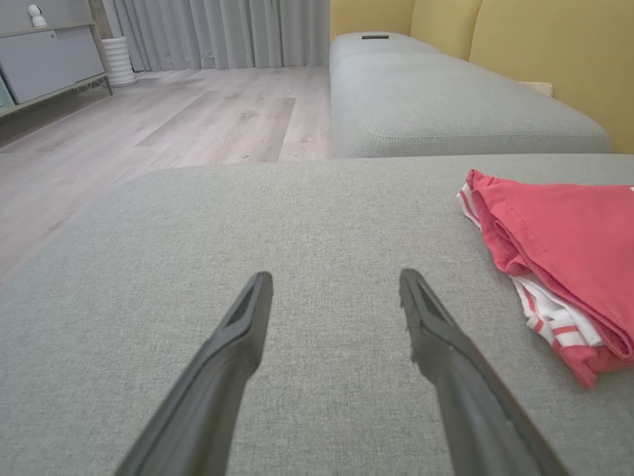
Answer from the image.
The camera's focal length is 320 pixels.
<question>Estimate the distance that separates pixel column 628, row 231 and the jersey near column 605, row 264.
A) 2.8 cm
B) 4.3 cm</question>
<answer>B) 4.3 cm</answer>
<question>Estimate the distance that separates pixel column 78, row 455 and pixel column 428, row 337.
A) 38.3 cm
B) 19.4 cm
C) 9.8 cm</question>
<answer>B) 19.4 cm</answer>
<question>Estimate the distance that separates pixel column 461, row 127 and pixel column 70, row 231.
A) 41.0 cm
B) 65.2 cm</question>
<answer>B) 65.2 cm</answer>
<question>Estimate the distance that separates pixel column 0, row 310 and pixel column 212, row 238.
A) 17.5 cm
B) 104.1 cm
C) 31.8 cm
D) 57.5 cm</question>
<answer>A) 17.5 cm</answer>
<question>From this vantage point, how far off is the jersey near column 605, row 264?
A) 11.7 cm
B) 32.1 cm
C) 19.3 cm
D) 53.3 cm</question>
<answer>C) 19.3 cm</answer>
